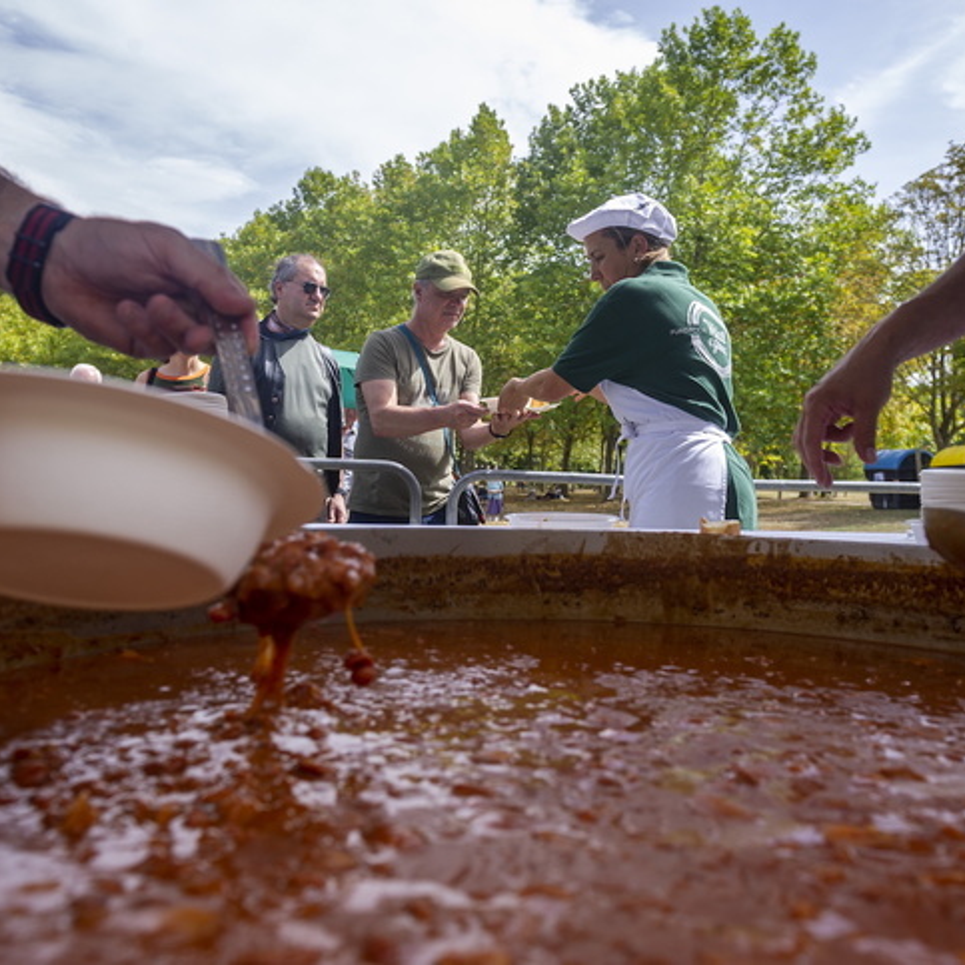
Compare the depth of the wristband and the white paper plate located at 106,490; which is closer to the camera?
white paper plate

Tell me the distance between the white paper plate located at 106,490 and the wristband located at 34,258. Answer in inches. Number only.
11.7

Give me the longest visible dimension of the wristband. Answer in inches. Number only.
2.8

